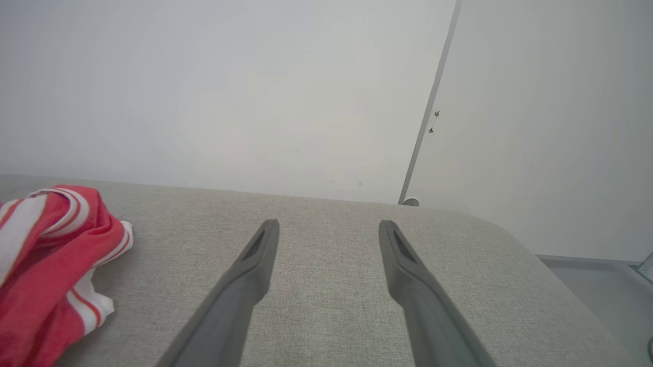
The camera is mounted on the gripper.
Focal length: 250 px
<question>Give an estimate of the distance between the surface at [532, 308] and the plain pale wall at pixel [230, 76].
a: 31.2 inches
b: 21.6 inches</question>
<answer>b</answer>
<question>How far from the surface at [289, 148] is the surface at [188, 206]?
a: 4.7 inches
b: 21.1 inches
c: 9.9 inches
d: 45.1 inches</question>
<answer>c</answer>
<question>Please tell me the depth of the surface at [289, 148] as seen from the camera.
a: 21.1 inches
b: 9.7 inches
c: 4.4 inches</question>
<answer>a</answer>
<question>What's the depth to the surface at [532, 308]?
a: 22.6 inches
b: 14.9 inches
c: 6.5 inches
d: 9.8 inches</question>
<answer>d</answer>
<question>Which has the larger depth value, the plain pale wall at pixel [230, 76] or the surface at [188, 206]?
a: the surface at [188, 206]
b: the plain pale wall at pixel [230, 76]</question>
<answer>b</answer>
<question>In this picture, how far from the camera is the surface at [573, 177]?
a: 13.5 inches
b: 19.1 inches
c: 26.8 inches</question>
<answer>c</answer>
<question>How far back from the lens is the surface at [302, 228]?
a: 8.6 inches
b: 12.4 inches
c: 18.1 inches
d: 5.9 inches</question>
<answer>b</answer>
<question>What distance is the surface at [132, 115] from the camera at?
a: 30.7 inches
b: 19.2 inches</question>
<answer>b</answer>
